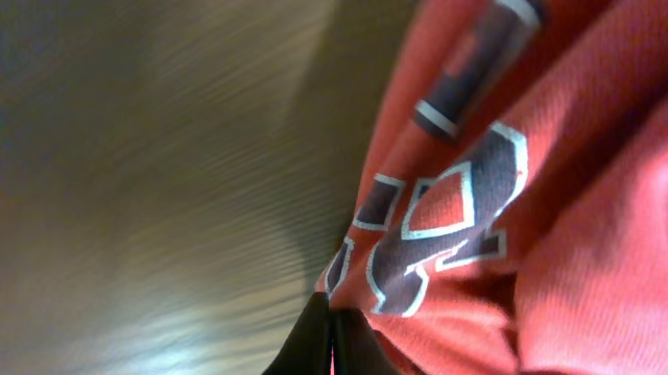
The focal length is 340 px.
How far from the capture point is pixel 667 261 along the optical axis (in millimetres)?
93

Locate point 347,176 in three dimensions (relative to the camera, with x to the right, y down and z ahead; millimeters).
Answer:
(5, -3, 116)

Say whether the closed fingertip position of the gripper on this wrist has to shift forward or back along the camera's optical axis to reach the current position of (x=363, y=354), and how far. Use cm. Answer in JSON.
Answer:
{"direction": "back", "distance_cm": 3.5}

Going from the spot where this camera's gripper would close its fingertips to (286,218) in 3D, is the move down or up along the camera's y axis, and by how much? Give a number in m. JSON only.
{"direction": "up", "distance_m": 0.023}

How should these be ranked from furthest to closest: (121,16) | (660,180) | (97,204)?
(97,204) → (121,16) → (660,180)

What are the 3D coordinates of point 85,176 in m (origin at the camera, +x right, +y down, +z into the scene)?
(-0.099, -0.004, 0.134)

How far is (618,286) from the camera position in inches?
3.74

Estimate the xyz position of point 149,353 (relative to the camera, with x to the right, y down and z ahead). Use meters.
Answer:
(-0.086, 0.079, 0.159)

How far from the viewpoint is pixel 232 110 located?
116 mm

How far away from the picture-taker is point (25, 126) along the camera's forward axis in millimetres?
132

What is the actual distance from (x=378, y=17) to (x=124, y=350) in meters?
0.182

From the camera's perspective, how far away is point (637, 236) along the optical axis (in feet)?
0.300

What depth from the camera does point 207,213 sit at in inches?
5.12

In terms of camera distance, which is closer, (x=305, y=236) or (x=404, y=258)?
(x=404, y=258)

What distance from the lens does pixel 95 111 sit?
0.410 ft

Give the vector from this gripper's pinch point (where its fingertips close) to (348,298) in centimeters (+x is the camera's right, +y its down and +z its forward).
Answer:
(0.5, -0.3, 0.1)

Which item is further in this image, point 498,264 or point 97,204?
point 97,204

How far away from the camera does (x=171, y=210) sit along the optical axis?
0.434ft

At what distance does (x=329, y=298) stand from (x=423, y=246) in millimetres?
30

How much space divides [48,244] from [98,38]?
0.311 feet

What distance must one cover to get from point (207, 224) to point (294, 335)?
0.254ft

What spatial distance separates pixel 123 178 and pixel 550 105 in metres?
0.148

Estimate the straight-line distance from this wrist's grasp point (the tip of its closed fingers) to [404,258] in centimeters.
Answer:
2.6

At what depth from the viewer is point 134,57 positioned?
116mm

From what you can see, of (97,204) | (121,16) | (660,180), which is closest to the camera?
(660,180)

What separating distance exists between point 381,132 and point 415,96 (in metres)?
0.015
